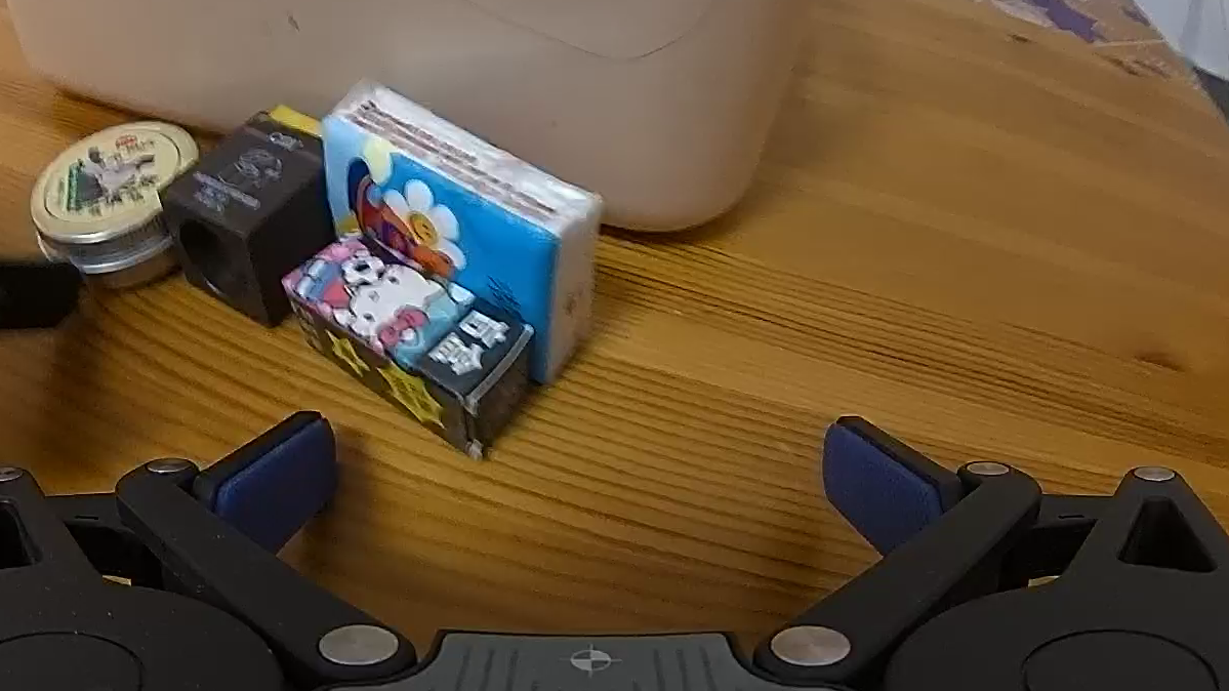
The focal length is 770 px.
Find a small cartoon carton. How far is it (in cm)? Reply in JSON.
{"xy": [478, 217], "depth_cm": 14.7}
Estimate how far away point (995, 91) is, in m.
0.316
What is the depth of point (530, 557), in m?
0.142
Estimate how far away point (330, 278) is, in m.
0.158
